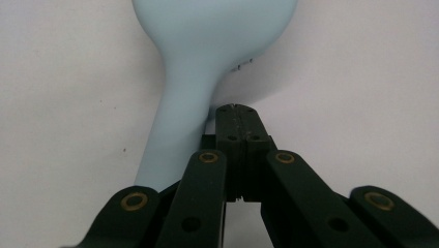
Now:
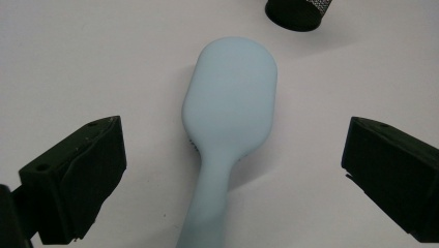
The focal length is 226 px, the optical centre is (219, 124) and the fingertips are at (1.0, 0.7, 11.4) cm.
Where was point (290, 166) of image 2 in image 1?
[318, 81]
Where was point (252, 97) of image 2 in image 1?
out of view
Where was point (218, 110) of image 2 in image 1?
out of view
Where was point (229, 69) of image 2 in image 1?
out of view
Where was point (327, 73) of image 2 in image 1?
out of view
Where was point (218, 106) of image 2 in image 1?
out of view
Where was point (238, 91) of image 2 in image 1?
out of view
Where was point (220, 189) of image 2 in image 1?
[191, 117]
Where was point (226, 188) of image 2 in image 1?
[204, 114]
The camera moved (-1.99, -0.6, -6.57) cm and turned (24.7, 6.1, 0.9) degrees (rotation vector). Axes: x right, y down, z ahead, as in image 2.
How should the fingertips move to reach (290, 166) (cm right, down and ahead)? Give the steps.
In image 1: (318, 81)
Lens distortion: small, but the shift is too small to rely on once the turn is undone
Estimated depth ≈ 19.2 cm
Right of the camera = (x − centre x) × depth ÷ focal length = (290 − 219) × 19.2 ÷ 226 = 6.0 cm
Down from the camera = (y − centre y) × depth ÷ focal length = (166 − 124) × 19.2 ÷ 226 = 3.6 cm
From the fingertips = (right, down, depth) − fingertips = (6.0, 3.6, 19.2) − (1.0, 0.7, 11.4) = (5.0, 2.9, 7.8) cm
Is that point where the fingertips would close? no
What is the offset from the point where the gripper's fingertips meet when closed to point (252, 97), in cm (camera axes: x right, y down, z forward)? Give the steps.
In image 1: out of view, so can't triangulate
Estimated depth ≈ 17.7 cm
Right of the camera = (x − centre x) × depth ÷ focal length = (252 − 219) × 17.7 ÷ 226 = 2.6 cm
Down from the camera = (y − centre y) × depth ÷ focal length = (97 − 124) × 17.7 ÷ 226 = -2.1 cm
From the fingertips = (right, down, depth) − fingertips = (2.6, -2.1, 17.7) − (1.0, 0.7, 11.4) = (1.6, -2.8, 6.3) cm
Is that point where the fingertips would close? no
